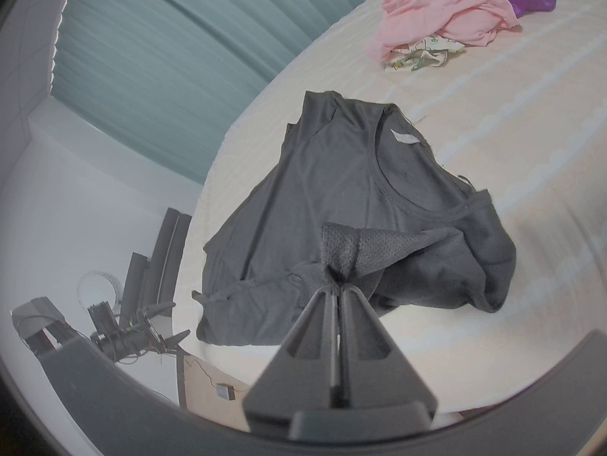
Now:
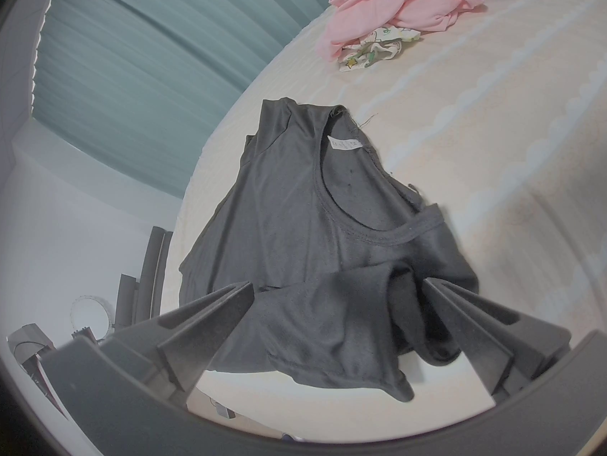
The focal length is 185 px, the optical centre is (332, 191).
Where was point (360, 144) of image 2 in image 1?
[417, 139]
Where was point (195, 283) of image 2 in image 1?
[224, 261]
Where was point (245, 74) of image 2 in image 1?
[270, 63]
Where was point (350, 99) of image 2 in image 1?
[401, 99]
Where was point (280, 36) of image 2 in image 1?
[306, 27]
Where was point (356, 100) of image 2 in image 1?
[407, 101]
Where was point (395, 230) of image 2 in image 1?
[448, 210]
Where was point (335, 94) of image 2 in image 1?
[383, 92]
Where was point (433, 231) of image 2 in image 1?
[484, 210]
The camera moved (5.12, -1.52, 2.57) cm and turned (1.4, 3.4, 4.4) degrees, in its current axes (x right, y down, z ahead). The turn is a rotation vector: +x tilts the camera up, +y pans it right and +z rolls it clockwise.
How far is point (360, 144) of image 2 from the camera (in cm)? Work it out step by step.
Same point in image 1: (417, 139)
Lens distortion: too large to triangulate
Depth ≈ 17.5 cm
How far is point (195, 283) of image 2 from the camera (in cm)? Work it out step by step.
Same point in image 1: (224, 261)
Lens distortion: too large to triangulate
Depth ≈ 34.0 cm
